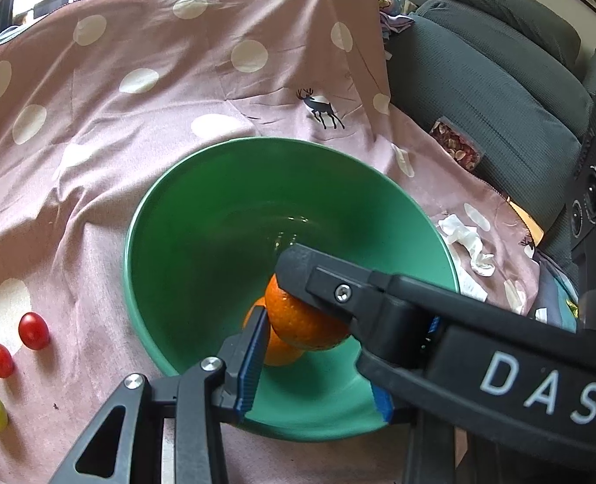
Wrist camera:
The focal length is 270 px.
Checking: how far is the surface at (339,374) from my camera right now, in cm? 16.5 centimeters
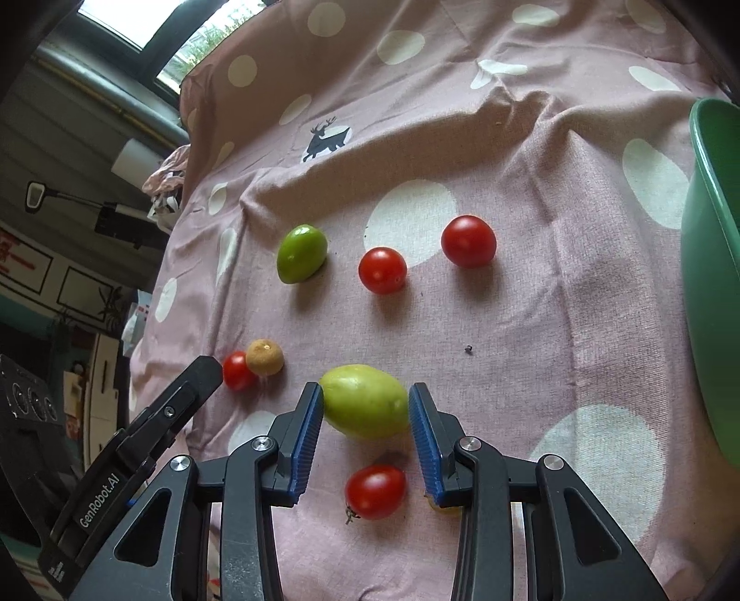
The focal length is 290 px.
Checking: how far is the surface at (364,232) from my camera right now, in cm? 19.8 centimeters
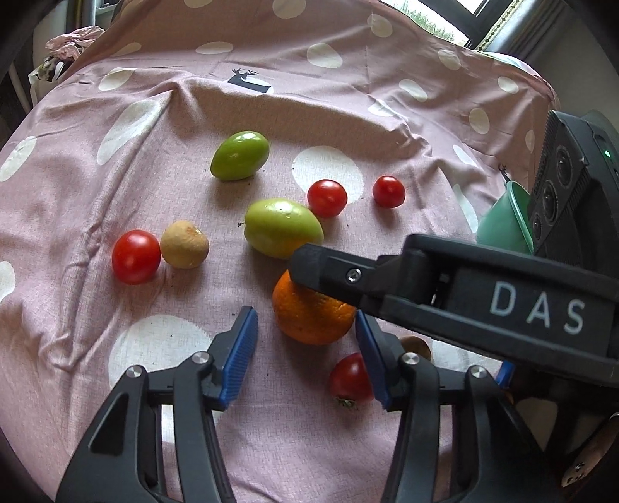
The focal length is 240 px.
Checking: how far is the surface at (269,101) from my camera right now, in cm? 18.2 centimeters
